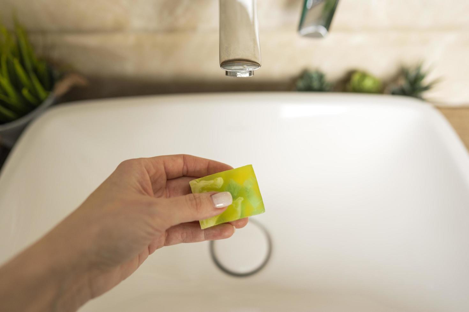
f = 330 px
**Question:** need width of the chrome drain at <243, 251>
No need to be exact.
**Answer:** About 7 cm, judging by the image.

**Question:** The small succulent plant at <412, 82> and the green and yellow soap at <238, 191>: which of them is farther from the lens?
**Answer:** That would be the small succulent plant.

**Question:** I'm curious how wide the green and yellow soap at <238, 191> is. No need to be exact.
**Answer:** I'd estimate 5 cm.

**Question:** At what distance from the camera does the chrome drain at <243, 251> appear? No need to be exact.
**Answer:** It's 37 cm away.

